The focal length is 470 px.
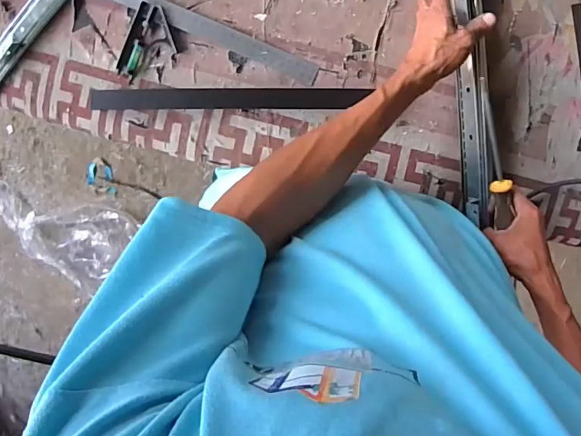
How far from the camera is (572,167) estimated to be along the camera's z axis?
1.861ft

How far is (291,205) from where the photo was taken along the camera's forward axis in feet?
1.254

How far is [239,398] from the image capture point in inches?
7.55

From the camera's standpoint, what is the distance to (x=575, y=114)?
0.545 meters

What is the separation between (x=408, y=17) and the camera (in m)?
0.517

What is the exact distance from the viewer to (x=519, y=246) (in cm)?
47.6

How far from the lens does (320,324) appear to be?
29.7 cm

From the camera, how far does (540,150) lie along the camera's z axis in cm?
56.4

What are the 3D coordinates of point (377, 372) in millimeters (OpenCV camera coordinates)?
(41, 79, 228)

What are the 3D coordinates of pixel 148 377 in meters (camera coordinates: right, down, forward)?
(-0.069, 0.076, 0.208)

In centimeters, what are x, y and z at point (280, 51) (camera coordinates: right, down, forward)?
(-1.6, -19.9, 54.6)

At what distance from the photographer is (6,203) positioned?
1.402m
